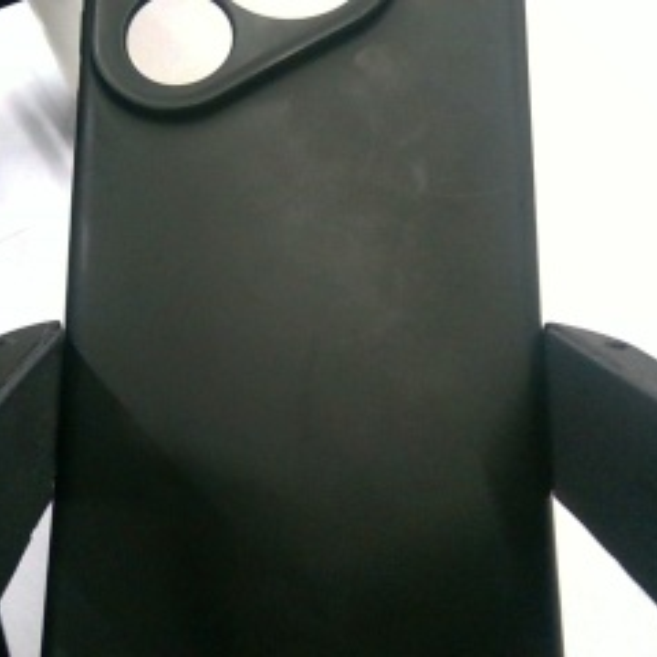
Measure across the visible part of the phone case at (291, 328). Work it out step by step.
Physical size ≈ 6.6 cm
Edge pixels: (67, 328), (540, 328)
Size in pixels = 540 - 67 = 473 px
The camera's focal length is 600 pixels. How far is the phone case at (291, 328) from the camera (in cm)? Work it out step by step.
Depth = focal length * physical size / size in pixels = 600 * 6.6 / 473 = 8.4 cm
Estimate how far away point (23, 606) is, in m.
0.201
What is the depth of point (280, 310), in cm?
8.1
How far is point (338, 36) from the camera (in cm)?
8.6
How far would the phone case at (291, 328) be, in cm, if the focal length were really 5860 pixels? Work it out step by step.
Depth = focal length * physical size / size in pixels = 5860 * 6.6 / 473 = 81.8 cm
